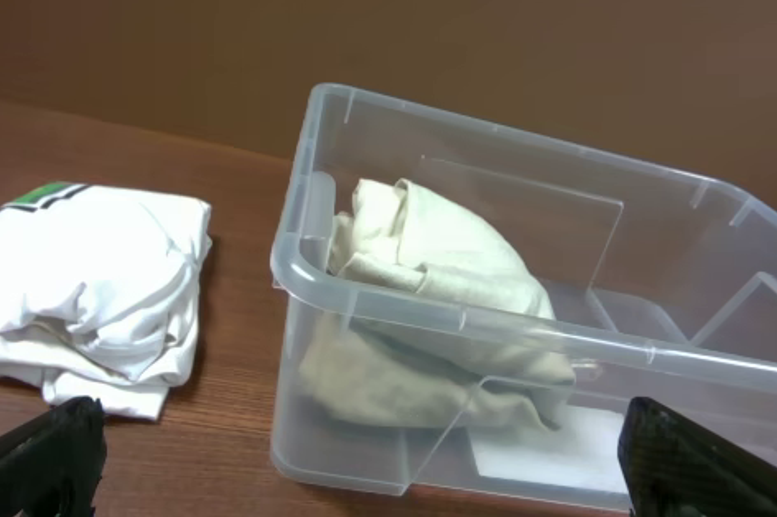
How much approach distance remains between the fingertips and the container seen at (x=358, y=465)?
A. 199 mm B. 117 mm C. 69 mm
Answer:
B. 117 mm
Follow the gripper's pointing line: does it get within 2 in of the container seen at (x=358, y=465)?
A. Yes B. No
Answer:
B. No
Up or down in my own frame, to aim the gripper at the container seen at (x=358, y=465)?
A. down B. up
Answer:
A. down
